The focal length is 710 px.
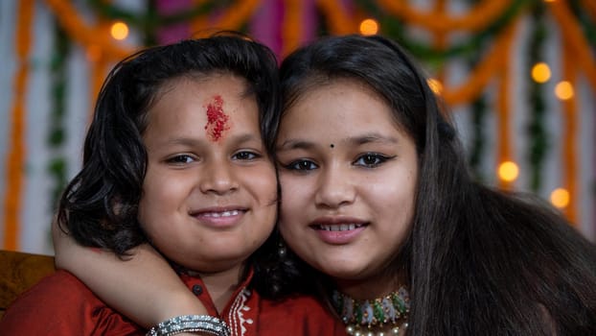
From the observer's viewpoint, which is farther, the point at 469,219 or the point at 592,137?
the point at 592,137

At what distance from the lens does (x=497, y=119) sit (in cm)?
368

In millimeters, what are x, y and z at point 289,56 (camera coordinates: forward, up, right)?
(1825, 289, -21)

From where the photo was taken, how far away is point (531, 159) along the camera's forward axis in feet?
11.9

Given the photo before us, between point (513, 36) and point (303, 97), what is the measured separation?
2276mm

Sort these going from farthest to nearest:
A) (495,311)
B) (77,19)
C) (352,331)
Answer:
(77,19) → (352,331) → (495,311)

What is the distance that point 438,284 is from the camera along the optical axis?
1.60 metres

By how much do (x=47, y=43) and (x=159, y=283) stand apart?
250 centimetres

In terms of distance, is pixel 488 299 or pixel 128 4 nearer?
pixel 488 299

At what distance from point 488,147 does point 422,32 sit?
69cm

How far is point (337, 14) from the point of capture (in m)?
3.49

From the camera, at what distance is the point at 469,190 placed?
5.89 ft

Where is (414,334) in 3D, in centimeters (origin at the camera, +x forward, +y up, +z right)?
(155, -36, 25)

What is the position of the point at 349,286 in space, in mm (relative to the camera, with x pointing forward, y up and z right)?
(1801, -302, 131)

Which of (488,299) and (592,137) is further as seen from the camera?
(592,137)

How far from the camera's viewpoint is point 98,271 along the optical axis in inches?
58.9

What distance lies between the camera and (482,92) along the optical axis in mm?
3672

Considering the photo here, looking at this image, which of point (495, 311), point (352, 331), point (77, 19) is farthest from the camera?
point (77, 19)

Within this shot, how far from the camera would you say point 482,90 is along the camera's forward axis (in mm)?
3648

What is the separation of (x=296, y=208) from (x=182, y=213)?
0.89 feet

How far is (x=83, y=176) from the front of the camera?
1624 mm

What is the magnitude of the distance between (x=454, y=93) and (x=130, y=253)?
7.98 ft

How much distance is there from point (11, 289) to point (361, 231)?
80 cm
